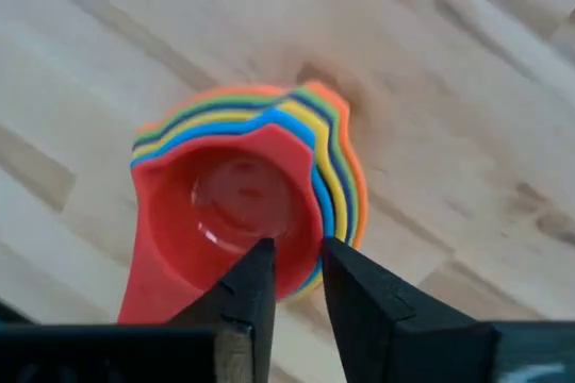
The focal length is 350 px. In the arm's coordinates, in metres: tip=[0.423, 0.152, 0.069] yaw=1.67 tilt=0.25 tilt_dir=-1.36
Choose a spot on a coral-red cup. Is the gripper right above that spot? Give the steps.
Coral-red cup: pixel (230, 207)
Going straight down, the gripper lands at: (306, 239)
Error right in the picture ≈ -0.031 m
Error up in the picture ≈ 0.003 m
Picture right, in the arm's axes = (cos(yaw), sin(yaw)) = (cos(1.67), sin(1.67)) = (-0.099, 0.995)
Picture up, in the arm's axes = (-sin(yaw), cos(yaw)) = (-0.995, -0.099)
Move = error right × picture right + error up × picture up = -0.031 × (-0.099, 0.995) + 0.003 × (-0.995, -0.099) = (0.000, -0.031) m
Target = tip + move = (0.423, 0.152) + (0.000, -0.031) = (0.423, 0.121) m
Length of the move = √(0.000² + (-0.031)²) = 0.031 m
Lined up (within 0.02 m)? 0.031 ≥ 0.02, so no
